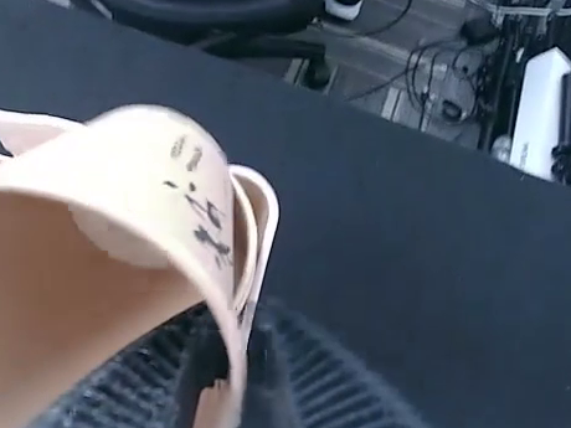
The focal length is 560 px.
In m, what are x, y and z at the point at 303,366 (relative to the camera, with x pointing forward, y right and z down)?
(0.105, 0.003, 0.029)

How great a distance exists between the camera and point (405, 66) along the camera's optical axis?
4.503ft

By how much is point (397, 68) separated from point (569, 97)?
375 millimetres

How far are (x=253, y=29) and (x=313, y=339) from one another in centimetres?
76.1

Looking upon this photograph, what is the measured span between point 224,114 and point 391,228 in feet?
0.44

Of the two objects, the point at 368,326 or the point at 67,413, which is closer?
the point at 67,413

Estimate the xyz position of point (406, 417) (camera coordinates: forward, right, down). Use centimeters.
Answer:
(9.4, 2.0, 3.4)

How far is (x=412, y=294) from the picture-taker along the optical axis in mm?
348

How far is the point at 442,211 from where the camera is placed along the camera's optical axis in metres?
0.37

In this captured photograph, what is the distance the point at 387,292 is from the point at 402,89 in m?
1.07

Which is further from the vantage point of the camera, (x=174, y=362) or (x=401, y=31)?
(x=401, y=31)

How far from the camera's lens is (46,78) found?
378 mm

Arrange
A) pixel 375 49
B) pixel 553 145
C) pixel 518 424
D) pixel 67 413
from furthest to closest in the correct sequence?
pixel 375 49, pixel 553 145, pixel 518 424, pixel 67 413

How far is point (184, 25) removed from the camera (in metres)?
0.79

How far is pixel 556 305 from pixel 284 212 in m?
0.18

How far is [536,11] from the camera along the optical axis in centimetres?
142.2

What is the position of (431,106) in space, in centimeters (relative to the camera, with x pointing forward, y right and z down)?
(133.1, 33.8, -25.0)

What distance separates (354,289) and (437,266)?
5.7 cm

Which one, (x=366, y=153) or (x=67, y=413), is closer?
(x=67, y=413)

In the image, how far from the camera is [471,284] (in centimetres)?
35.6

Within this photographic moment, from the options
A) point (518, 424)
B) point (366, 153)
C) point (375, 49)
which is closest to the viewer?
point (518, 424)

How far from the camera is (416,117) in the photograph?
1.31m

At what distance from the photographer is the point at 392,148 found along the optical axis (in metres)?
0.39
